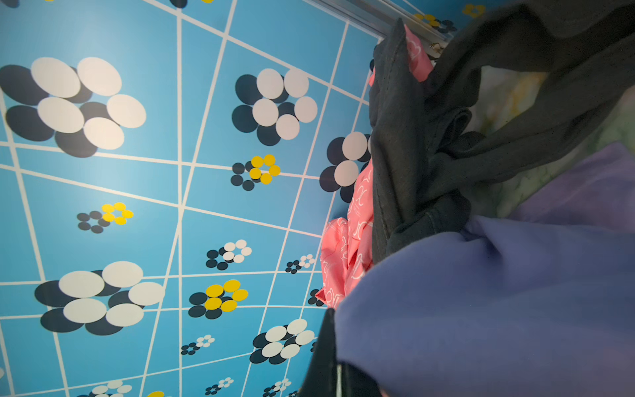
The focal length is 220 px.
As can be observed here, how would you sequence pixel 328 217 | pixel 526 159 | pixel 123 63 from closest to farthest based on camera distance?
pixel 526 159, pixel 123 63, pixel 328 217

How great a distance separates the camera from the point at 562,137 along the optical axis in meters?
0.195

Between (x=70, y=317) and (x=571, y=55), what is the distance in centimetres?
74.4

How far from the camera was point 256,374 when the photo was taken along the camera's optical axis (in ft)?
2.046

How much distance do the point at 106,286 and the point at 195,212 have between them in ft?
0.624

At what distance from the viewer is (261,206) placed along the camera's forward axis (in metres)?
0.429

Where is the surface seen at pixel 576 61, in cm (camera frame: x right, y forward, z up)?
(20.9, 19.0, 10.6)

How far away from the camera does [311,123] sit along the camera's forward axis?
400 mm

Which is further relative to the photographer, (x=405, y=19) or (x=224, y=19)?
(x=405, y=19)

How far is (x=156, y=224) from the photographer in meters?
0.370

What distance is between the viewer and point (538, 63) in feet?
0.684

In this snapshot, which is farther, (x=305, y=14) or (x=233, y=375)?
(x=233, y=375)

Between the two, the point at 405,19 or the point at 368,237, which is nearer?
the point at 368,237

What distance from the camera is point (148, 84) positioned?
0.297m

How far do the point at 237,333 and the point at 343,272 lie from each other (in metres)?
0.338

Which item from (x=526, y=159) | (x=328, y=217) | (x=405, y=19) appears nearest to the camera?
(x=526, y=159)

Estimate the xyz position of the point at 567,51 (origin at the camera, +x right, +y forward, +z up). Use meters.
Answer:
(0.200, 0.189, 0.114)

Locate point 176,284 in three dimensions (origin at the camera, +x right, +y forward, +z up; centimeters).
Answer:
(-30.3, 42.5, -16.4)

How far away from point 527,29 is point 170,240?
1.776ft

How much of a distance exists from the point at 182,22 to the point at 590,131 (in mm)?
448

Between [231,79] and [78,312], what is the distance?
17.83 inches

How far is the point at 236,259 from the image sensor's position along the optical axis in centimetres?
45.4

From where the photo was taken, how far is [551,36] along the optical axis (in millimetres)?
186
